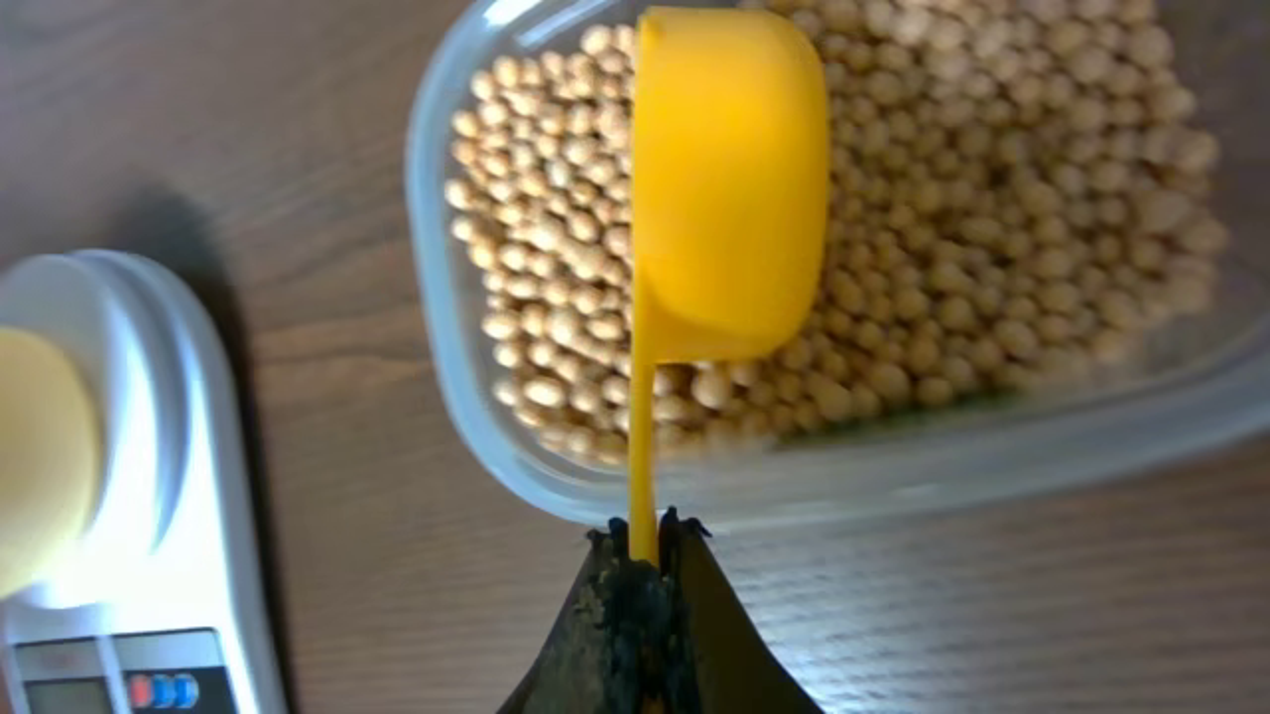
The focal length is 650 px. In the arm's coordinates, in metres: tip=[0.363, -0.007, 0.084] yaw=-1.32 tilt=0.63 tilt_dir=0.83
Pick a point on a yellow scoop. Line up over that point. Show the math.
Yellow scoop: at (729, 151)
Going straight down, the gripper lands at: (755, 504)
Gap right in the image ≈ 0.014 m (measured parallel to the ground, though from here the point appears left of the landing spot)
Gap up in the image ≈ 0.068 m
Image right, in the arm's axes = (cos(yaw), sin(yaw)) = (cos(-1.32), sin(-1.32)) = (0.248, -0.969)
Image up, in the arm's axes = (-sin(yaw), cos(yaw)) = (0.969, 0.248)
Move = gap right * image right + gap up * image up = 0.014 * (0.248, -0.969) + 0.068 * (0.969, 0.248) = (0.069, 0.003) m
New position = tip + move = (0.363, -0.007) + (0.069, 0.003) = (0.432, -0.004) m
Length of the move = sqrt(0.069^2 + 0.003^2) = 0.069 m
Lined up to begin with (within 0.02 m)? 0.069 >= 0.02, so no
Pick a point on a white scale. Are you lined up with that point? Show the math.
White scale: at (133, 635)
Going straight down, the gripper lands at: (755, 504)
Gap right in the image ≈ -0.243 m
Gap up in the image ≈ -0.065 m
Image right, in the arm's axes = (cos(yaw), sin(yaw)) = (cos(-1.32), sin(-1.32)) = (0.248, -0.969)
Image up, in the arm's axes = (-sin(yaw), cos(yaw)) = (0.969, 0.248)
Move = gap right * image right + gap up * image up = -0.243 * (0.248, -0.969) + (-0.065) * (0.969, 0.248) = (-0.123, 0.219) m
New position = tip + move = (0.363, -0.007) + (-0.123, 0.219) = (0.240, 0.212) m
Length of the move = sqrt((-0.123)^2 + 0.219^2) = 0.251 m
Lined up (within 0.02 m)? 0.251 >= 0.02, so no
